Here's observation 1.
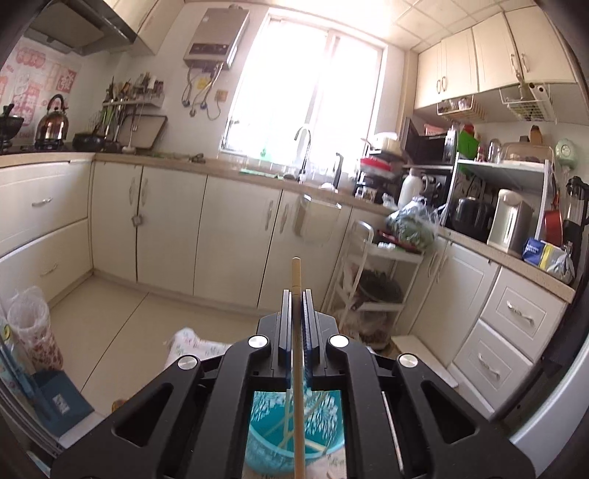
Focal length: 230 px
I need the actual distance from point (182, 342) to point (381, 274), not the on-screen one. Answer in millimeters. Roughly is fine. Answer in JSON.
{"value_mm": 1015}

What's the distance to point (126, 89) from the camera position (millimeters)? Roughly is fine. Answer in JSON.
{"value_mm": 1076}

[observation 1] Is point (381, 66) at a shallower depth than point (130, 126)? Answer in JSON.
{"value": false}

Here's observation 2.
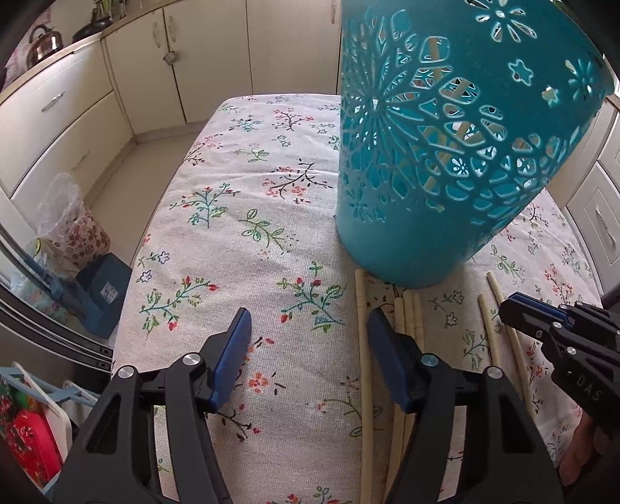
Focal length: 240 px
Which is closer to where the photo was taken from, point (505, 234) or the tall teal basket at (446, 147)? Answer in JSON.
{"value": "tall teal basket at (446, 147)"}

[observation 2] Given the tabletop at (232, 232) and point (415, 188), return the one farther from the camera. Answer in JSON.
{"value": "tabletop at (232, 232)"}

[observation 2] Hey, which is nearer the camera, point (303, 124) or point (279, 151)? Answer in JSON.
{"value": "point (279, 151)"}

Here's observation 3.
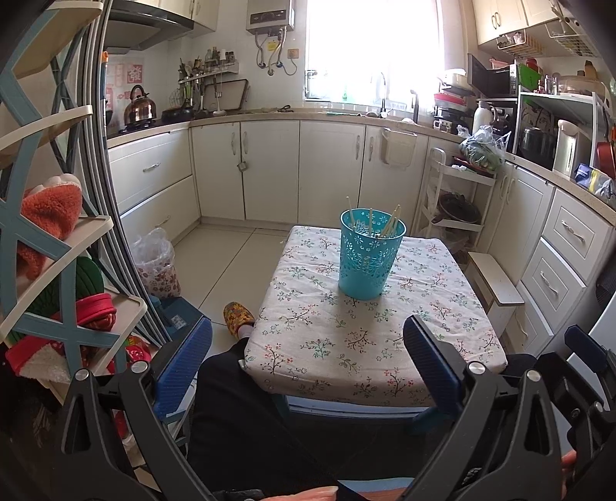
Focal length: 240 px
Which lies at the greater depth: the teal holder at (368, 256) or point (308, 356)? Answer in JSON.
{"value": "teal holder at (368, 256)"}

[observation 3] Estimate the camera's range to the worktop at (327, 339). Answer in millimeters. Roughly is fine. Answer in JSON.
{"value_mm": 393}

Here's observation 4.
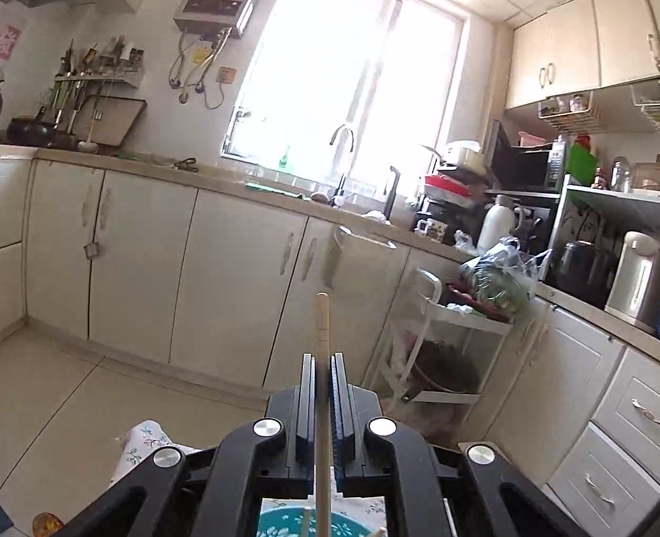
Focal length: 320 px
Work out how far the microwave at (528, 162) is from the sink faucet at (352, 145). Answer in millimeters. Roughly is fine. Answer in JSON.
{"value_mm": 911}

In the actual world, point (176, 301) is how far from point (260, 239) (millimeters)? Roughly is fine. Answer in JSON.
{"value_mm": 366}

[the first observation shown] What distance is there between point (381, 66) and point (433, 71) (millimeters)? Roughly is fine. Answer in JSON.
{"value_mm": 495}

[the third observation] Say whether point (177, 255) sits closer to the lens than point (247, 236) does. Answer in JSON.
{"value": true}

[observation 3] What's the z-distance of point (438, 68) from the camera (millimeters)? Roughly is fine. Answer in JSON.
{"value_mm": 1253}

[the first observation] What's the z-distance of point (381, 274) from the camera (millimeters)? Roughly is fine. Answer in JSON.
{"value_mm": 1136}

